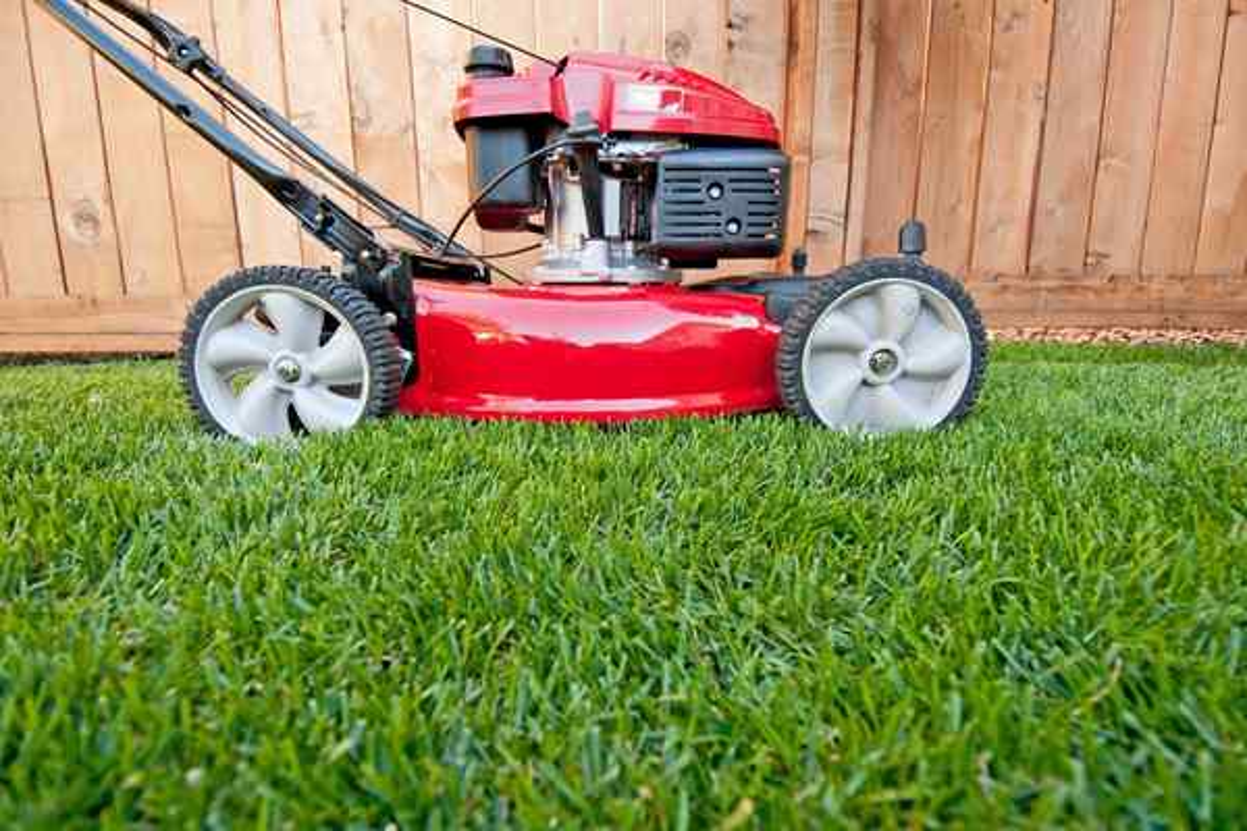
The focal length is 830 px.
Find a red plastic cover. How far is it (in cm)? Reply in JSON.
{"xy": [618, 98], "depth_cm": 86.8}
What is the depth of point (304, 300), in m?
0.808
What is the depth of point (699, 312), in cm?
85.3
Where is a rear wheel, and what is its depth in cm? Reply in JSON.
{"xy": [287, 356], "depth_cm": 81.8}
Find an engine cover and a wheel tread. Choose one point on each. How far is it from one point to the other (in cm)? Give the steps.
Engine cover: pixel (720, 204), depth ≈ 85.3 cm
Wheel tread: pixel (323, 289), depth ≈ 79.2 cm
Difference in the image plane ≈ 39.9 cm
Depth difference = 85.3 − 79.2 = 6.1 cm
Distance = √(difference in the image plane² + depth difference²) = √(39.9² + 6.1²) = 40.4 cm
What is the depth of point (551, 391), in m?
0.846
